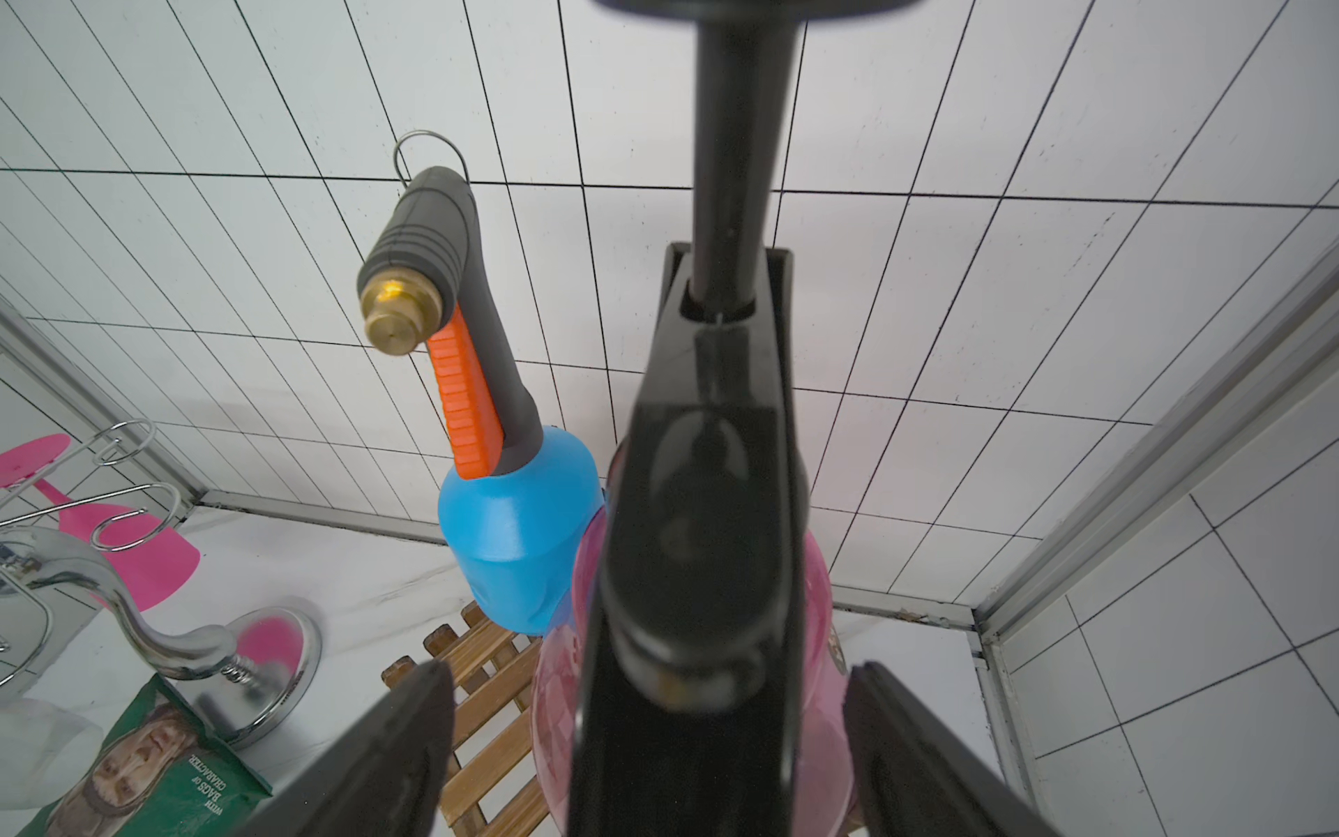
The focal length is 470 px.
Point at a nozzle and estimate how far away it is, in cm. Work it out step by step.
Location: (402, 300)
Edges: (366, 334), (431, 282)
Size in pixels = √((431 − 366)² + (334 − 282)²) = 83 px
Real size ≈ 2.2 cm
Distance from the camera = focal length × real size / size in pixels = 470 × 2.2 / 83 = 12.5 cm
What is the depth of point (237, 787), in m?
0.448
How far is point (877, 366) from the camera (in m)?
0.387
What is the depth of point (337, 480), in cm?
68.7
